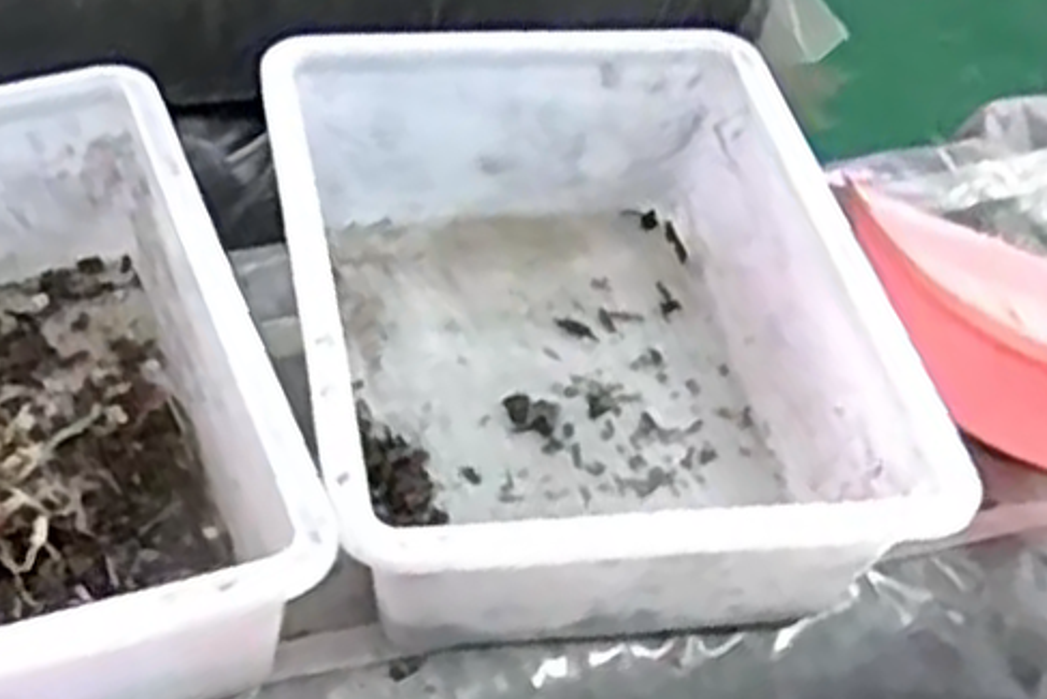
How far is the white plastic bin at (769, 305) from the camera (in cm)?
74.5
